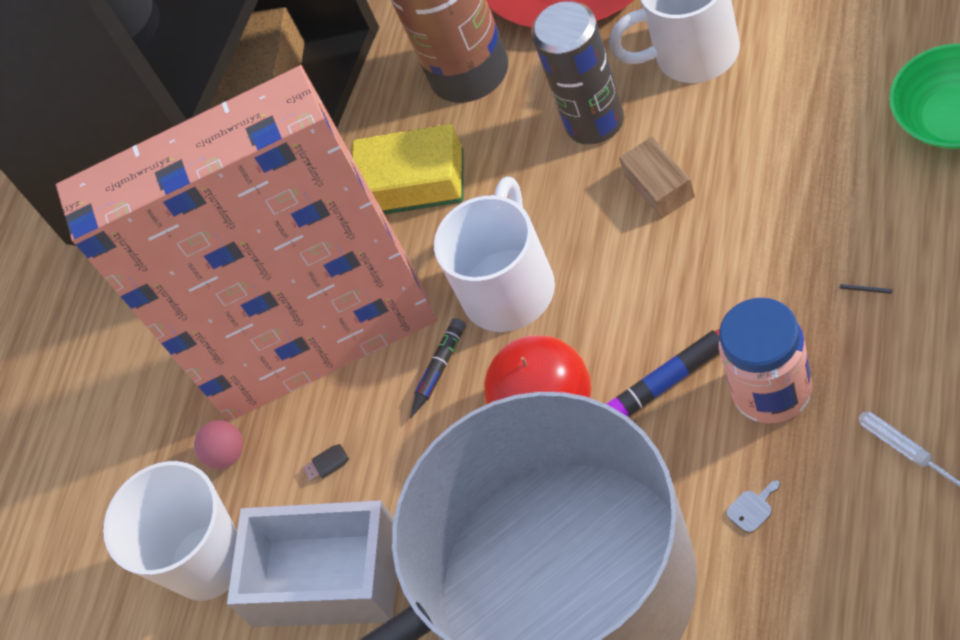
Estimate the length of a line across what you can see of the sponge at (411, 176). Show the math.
Actual span ≈ 6.9 cm
Opposite edges: (404, 131), (417, 209)
Span in the image = √((417 − 404)² + (209 − 131)²) = 79 px
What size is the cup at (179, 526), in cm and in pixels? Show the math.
Actual span ≈ 10.0 cm
Opposite edges: (114, 496), (233, 551)
Span in the image = √((233 − 114)² + (551 − 496)²) = 131 px
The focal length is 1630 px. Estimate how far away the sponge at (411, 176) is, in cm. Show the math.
Distance = focal length × actual span / span in the image = 1630 × 6.9 / 79 = 142.4 cm
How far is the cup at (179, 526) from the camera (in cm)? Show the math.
Distance = focal length × actual span / span in the image = 1630 × 10.0 / 131 = 124.4 cm
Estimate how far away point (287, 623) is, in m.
1.251
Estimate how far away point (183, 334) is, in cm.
125.5
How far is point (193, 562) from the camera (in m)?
1.212
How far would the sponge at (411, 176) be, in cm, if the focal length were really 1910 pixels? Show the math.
Distance = focal length × actual span / span in the image = 1910 × 6.9 / 79 = 166.8 cm
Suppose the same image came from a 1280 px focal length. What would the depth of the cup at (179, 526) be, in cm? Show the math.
Distance = focal length × actual span / span in the image = 1280 × 10.0 / 131 = 97.7 cm
